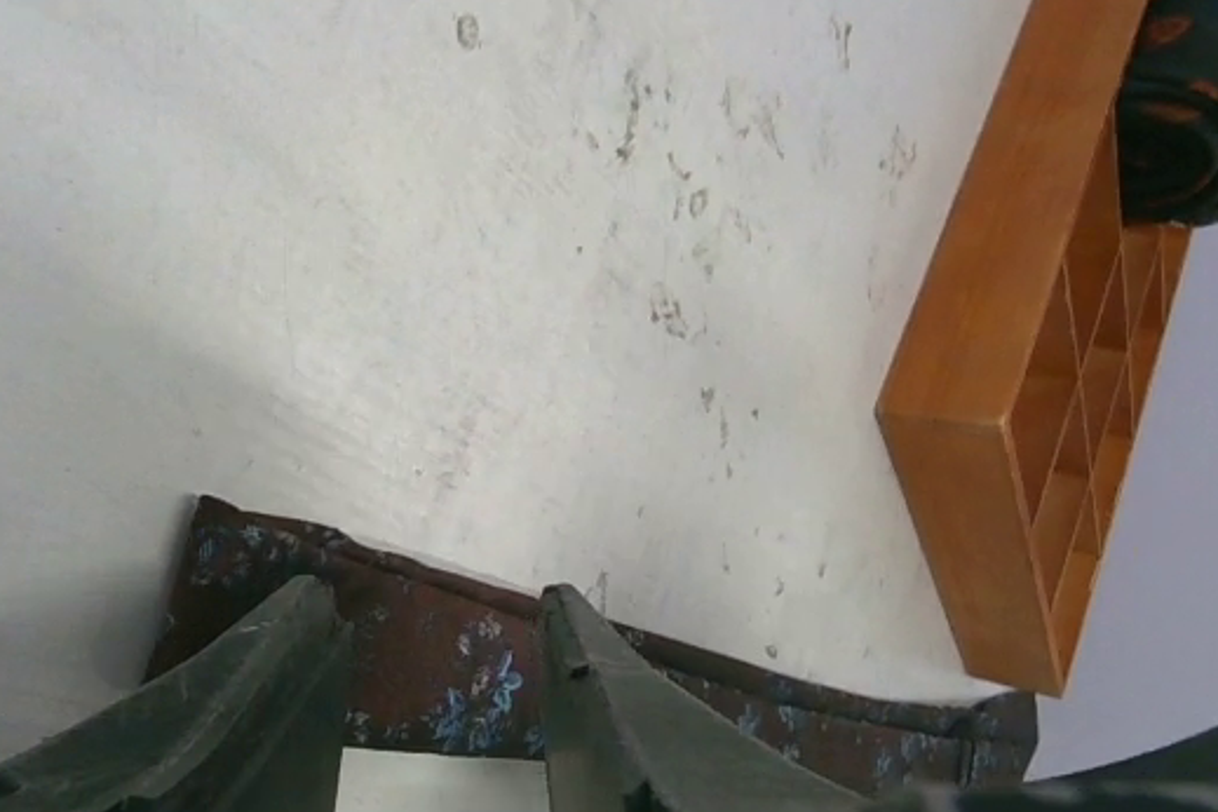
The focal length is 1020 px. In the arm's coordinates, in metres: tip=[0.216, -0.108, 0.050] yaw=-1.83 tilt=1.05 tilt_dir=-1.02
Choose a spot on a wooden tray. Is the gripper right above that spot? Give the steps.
Wooden tray: at (1019, 379)
Spot straight below the gripper: (251, 547)
Gap right in the image ≈ 0.317 m
Gap up in the image ≈ 0.009 m
Image right, in the arm's axes = (cos(yaw), sin(yaw)) = (cos(-1.83), sin(-1.83)) = (-0.256, -0.967)
Image up, in the arm's axes = (-sin(yaw), cos(yaw)) = (0.967, -0.256)
Move = gap right × image right + gap up × image up = 0.317 × (-0.256, -0.967) + 0.009 × (0.967, -0.256) = (-0.072, -0.309) m
Target = tip + move = (0.216, -0.108) + (-0.072, -0.309) = (0.144, -0.417) m
Distance to move = √((-0.072)² + (-0.309)²) = 0.317 m
Lined up (within 0.02 m)? 0.317 ≥ 0.02, so no
